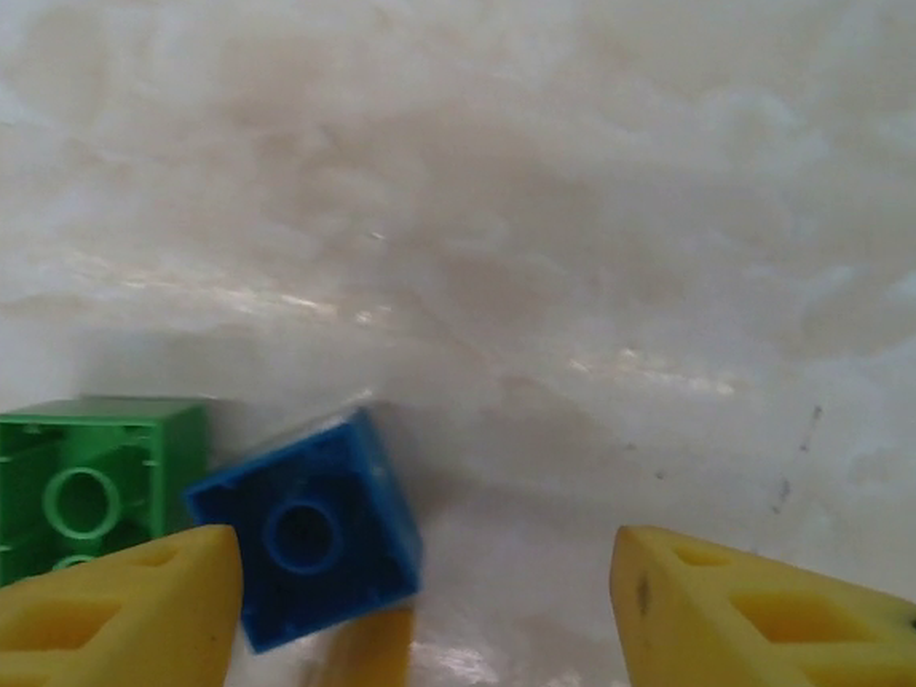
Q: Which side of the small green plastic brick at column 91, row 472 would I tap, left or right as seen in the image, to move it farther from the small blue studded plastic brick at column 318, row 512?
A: right
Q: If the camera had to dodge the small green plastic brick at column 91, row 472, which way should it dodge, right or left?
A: right
